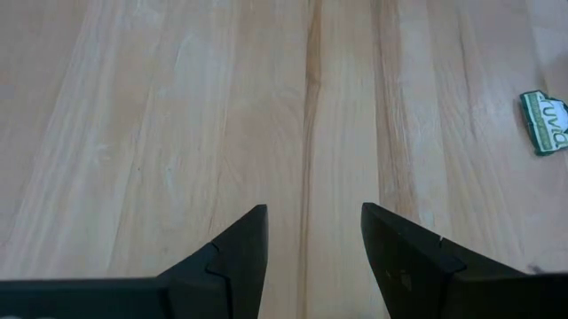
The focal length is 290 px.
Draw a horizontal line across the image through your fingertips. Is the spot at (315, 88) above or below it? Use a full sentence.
In the image, the spot at (315, 88) is above the fingertips.
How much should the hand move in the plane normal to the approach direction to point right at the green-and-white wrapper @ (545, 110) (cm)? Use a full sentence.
To center the green-and-white wrapper @ (545, 110) on the tool axis, the gripper moves 17.7 cm right and 2.1 cm up.
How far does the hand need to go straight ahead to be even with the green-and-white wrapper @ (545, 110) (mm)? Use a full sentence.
The remaining forward travel before the fingers are even with the green-and-white wrapper @ (545, 110) is 110 mm.
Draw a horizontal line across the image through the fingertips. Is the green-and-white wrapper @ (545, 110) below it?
No.
